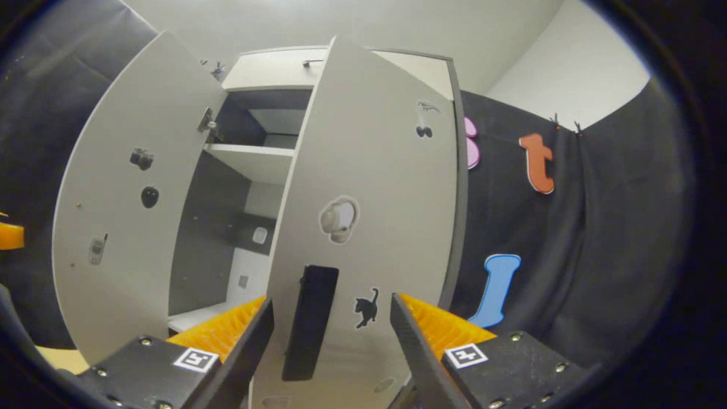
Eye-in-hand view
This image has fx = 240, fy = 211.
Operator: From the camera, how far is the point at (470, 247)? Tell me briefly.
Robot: Roughly 67.4 cm.
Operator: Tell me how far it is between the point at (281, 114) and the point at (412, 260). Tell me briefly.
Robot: 48.7 cm or so.
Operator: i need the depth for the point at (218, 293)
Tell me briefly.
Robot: Its depth is about 52.5 cm.
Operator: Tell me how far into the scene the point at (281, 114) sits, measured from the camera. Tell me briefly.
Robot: Close to 52.1 cm.
